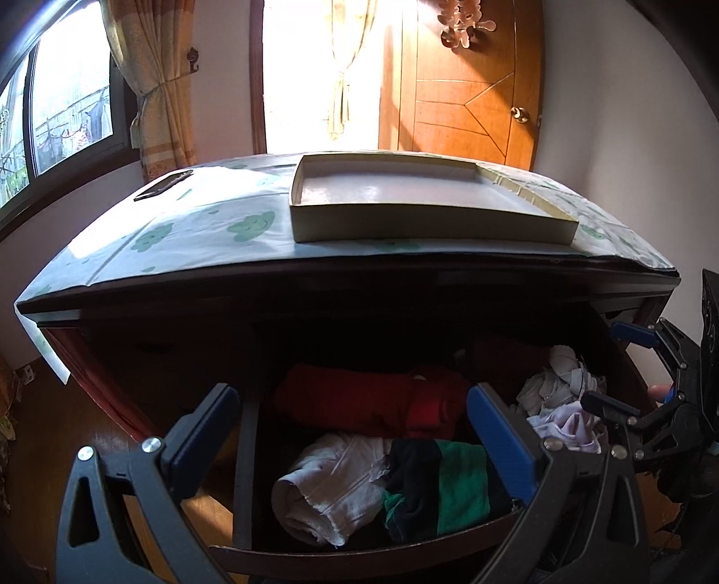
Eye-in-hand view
**Question:** Pixel x=352, y=137 is less than 100cm from camera, true? Write 1 for yes and 0 for no.
**Answer:** 0

**Question:** Range to pixel x=147, y=183?
**Answer:** 76cm.

**Question:** distance from pixel x=203, y=260 to pixel x=352, y=137?
**Answer:** 308cm.

**Question:** What's the depth to pixel x=325, y=79?
**Answer:** 212cm.

**Question:** How far back from the lens is pixel x=192, y=119?
**Answer:** 78cm.

**Question:** What's the depth to pixel x=167, y=316?
**Answer:** 19cm.

